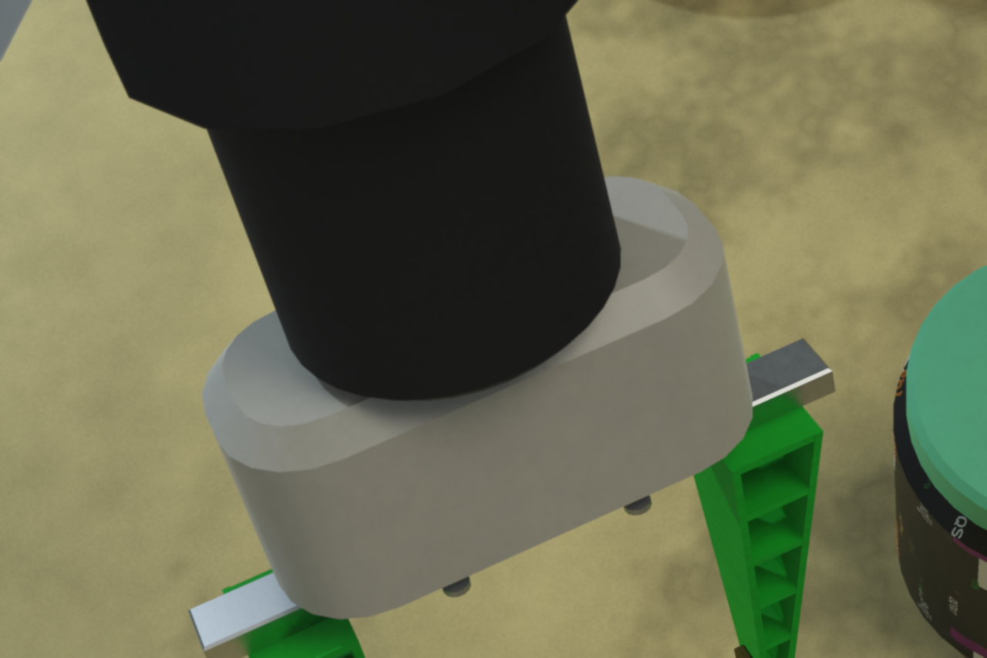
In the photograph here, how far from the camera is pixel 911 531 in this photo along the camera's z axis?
1.680 ft

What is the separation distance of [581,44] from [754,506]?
33.0 cm

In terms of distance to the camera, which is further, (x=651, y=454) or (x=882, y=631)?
(x=882, y=631)

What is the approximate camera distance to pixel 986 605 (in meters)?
0.503

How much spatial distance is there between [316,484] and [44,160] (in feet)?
1.324

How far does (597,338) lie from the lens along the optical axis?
31.9 cm

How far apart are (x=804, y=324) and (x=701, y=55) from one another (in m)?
0.107

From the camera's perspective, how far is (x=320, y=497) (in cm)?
31.6

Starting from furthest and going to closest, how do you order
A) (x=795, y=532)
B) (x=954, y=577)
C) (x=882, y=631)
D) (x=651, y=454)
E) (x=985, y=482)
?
(x=882, y=631), (x=954, y=577), (x=985, y=482), (x=795, y=532), (x=651, y=454)

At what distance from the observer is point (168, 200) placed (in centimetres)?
67.2

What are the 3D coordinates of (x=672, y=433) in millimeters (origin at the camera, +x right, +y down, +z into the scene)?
(29, 17, 335)

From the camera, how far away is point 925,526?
0.495 m

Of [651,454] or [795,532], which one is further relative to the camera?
[795,532]

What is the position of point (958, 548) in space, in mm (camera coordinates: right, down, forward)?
(111, 53, 485)

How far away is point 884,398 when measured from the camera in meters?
0.589

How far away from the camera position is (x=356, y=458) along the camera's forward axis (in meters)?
0.314

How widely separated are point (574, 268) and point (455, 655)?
290 mm

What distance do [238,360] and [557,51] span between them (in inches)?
3.08

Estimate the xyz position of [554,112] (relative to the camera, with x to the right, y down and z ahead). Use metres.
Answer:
(0.009, -0.031, 0.290)

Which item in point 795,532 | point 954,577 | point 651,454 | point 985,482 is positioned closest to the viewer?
point 651,454

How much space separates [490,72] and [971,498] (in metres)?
0.231

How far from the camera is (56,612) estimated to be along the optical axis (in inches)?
23.78
